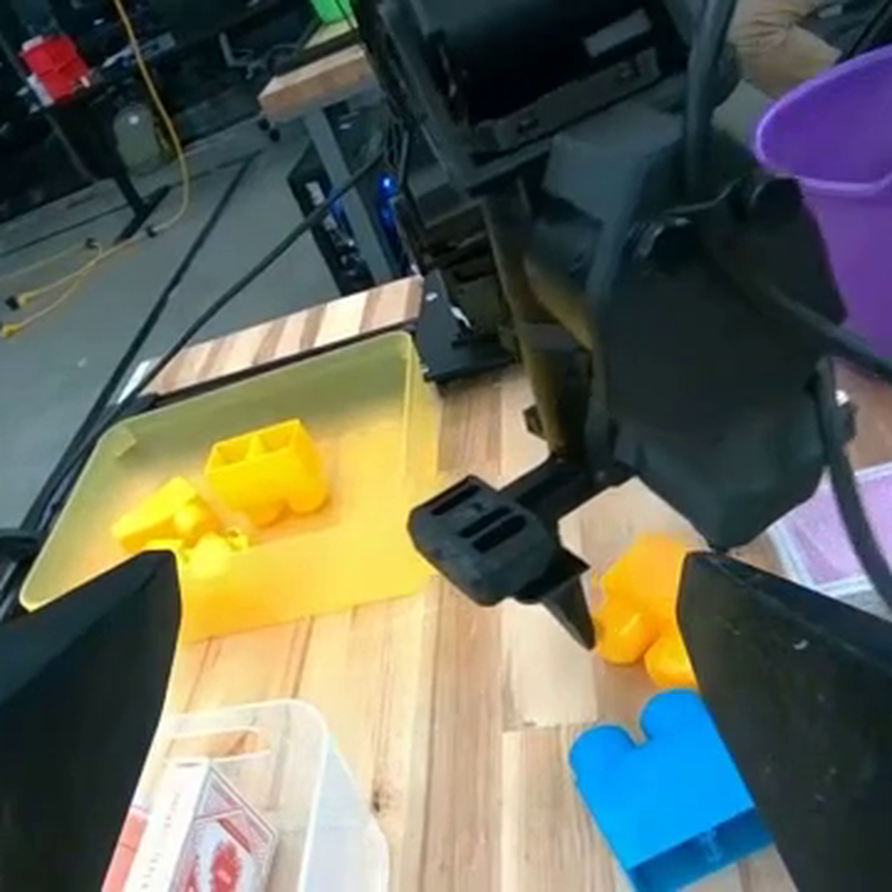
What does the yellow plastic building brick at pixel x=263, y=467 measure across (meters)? 0.07 metres
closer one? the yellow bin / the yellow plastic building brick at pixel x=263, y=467 the yellow bin
